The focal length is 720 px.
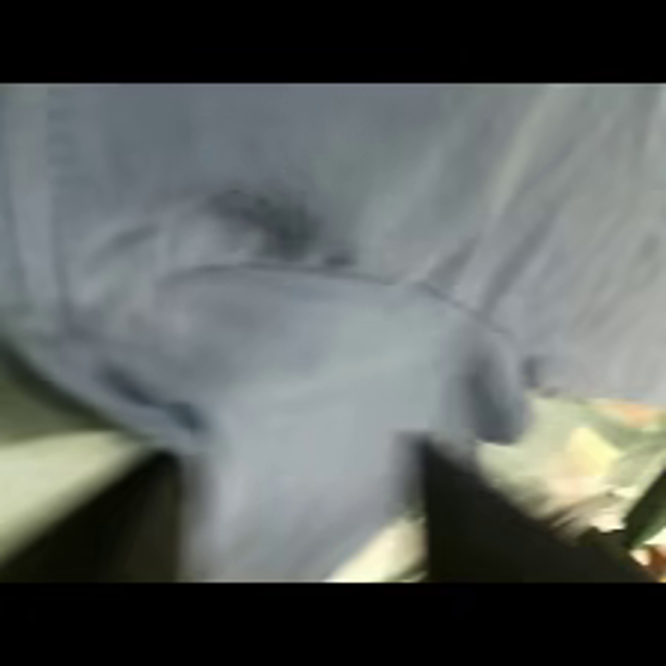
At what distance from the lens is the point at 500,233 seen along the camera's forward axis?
0.217m

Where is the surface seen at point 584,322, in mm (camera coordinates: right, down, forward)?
(121, -10, 315)

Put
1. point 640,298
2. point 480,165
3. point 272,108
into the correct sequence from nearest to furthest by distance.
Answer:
1. point 272,108
2. point 480,165
3. point 640,298

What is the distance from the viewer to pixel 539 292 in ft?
0.867

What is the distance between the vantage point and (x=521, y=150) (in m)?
0.195

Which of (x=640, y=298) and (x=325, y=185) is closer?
(x=325, y=185)

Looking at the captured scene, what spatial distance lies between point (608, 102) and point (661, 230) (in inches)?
4.44

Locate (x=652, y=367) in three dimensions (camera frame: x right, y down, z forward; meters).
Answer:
(0.212, 0.014, 0.441)

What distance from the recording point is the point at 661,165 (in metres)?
0.257

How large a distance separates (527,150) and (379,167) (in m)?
0.056

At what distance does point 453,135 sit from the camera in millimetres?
172

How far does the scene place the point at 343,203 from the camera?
0.538ft

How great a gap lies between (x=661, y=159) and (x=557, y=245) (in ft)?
0.168

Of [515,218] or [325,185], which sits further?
[515,218]

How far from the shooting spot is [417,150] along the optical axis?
0.548 ft

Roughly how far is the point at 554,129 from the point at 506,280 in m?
0.057

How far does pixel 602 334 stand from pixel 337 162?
233 mm

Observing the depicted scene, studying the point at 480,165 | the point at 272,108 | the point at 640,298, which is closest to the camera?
the point at 272,108

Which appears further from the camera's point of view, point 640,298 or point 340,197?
point 640,298

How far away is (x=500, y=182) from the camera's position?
198 mm

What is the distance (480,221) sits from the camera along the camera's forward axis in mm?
205

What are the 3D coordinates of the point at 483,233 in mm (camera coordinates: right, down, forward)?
(51, -33, 211)

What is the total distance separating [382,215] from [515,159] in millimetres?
48
